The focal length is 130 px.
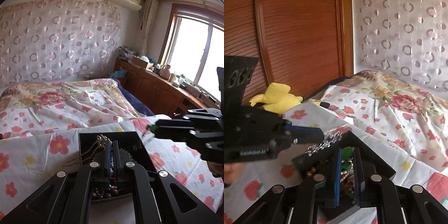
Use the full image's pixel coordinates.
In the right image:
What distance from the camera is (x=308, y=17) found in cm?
80.0

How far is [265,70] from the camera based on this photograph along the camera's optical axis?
743mm

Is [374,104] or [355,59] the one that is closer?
[374,104]

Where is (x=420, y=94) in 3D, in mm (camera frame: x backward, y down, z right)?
(-992, -160, 726)

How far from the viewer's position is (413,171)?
222 millimetres

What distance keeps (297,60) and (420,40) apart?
5.049ft

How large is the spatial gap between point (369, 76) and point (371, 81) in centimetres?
9.9

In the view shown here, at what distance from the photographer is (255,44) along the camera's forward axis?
64.4 centimetres

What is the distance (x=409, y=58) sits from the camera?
1.558m

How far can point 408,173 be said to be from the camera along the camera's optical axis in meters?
0.222

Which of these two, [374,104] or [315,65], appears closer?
[374,104]

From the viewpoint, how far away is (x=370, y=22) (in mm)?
1649

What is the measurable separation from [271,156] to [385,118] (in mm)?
756

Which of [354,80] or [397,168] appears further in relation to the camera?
[354,80]

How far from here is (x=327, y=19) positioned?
92.4cm

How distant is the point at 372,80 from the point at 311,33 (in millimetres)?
657

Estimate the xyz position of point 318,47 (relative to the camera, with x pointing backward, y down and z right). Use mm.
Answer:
(-990, -516, -150)
